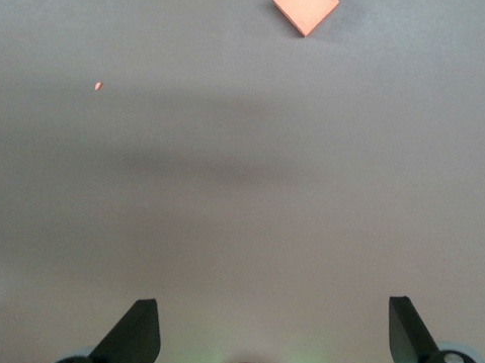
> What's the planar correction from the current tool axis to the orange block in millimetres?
right 22 mm, up 226 mm
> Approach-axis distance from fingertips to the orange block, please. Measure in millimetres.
367 mm
